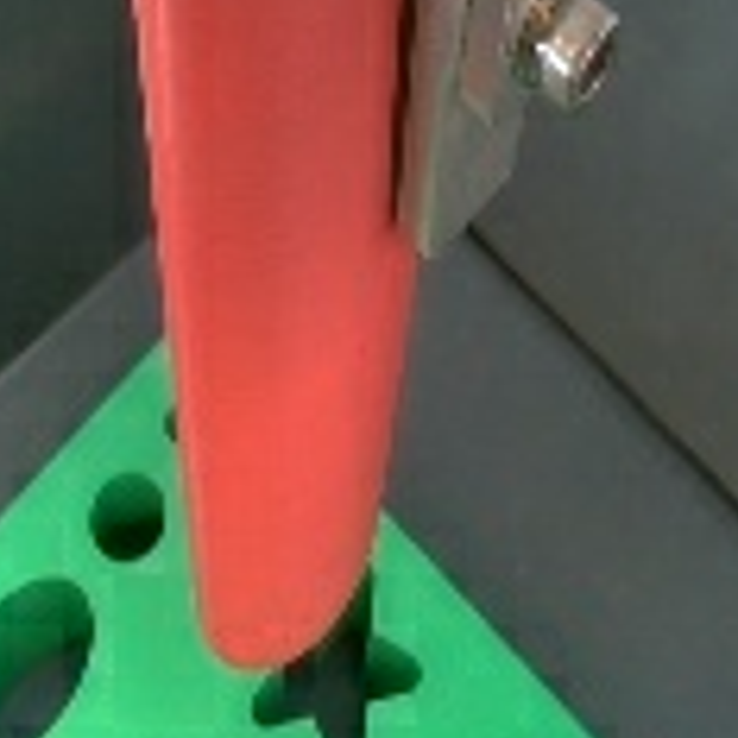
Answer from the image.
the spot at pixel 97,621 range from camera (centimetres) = 33.1
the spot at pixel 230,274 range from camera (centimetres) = 13.5
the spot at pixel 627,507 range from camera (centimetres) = 42.2
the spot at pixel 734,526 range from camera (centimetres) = 42.3
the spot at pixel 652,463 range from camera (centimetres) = 43.1
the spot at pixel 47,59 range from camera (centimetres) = 38.4
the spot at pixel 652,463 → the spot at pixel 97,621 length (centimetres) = 23.7
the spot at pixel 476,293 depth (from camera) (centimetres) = 45.8
